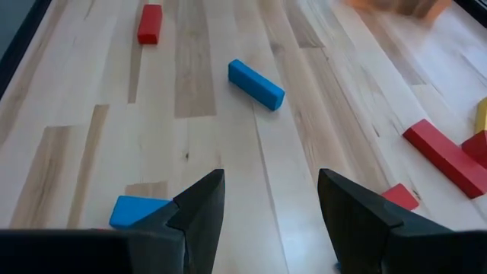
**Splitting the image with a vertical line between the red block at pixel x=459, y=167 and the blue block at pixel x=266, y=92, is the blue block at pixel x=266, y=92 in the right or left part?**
left

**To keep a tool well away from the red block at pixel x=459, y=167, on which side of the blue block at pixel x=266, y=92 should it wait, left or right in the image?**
left

